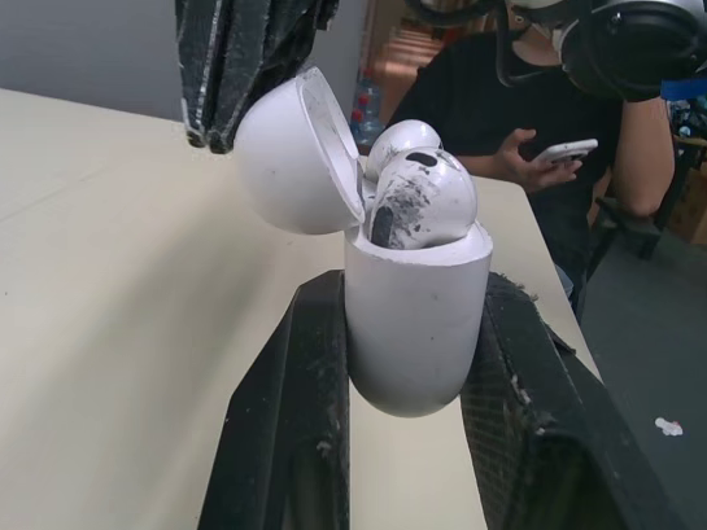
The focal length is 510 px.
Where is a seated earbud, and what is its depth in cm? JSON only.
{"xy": [426, 197], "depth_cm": 6.5}
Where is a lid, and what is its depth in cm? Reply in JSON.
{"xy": [296, 152], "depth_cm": 6.3}
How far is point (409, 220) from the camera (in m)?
0.065
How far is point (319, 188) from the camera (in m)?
0.064
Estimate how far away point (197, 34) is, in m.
0.082
